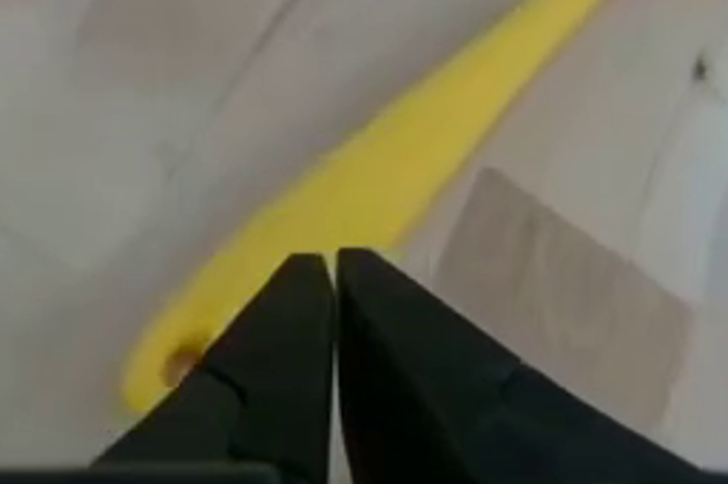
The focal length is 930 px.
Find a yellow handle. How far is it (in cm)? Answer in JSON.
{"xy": [356, 200], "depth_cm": 14.3}
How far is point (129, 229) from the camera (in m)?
0.13
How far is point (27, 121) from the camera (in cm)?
13.5
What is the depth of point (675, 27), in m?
0.19
